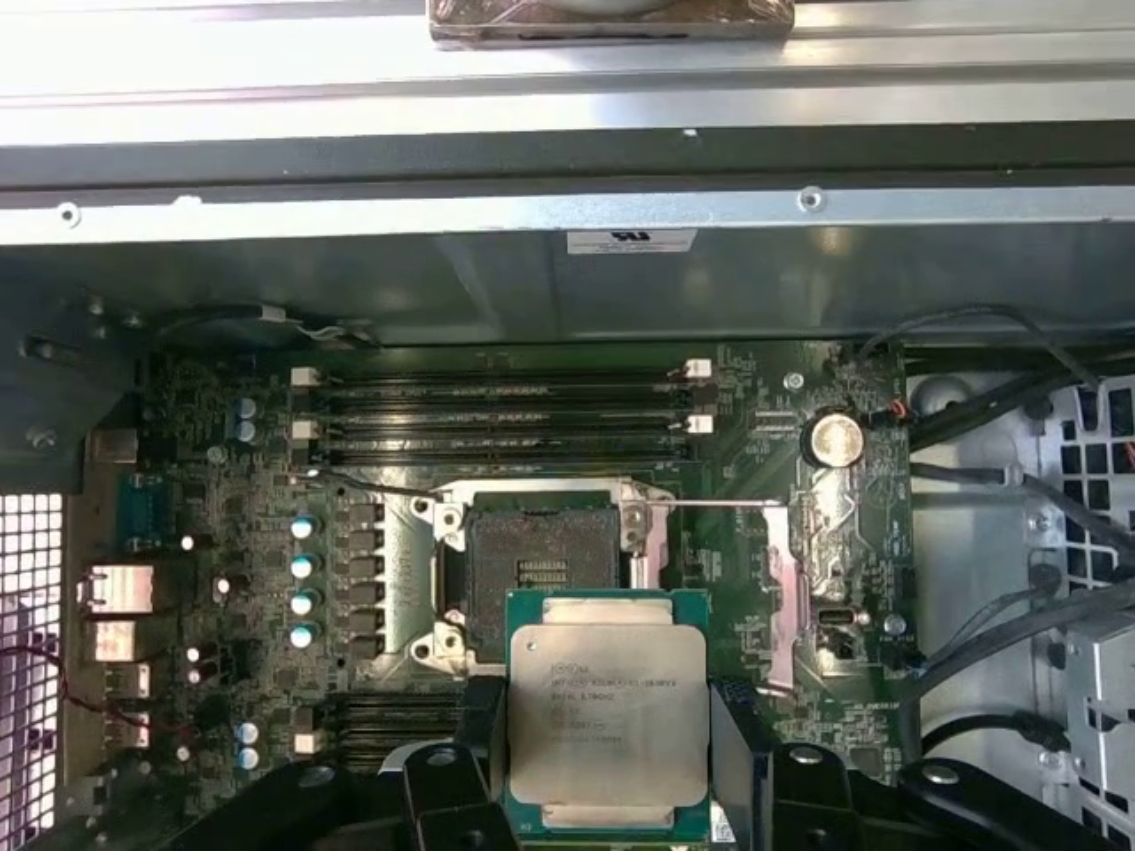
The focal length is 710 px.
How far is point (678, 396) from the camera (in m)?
0.265
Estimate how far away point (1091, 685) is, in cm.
18.9
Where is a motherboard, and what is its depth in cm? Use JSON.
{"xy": [332, 522], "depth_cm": 27.5}
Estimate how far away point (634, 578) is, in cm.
26.3
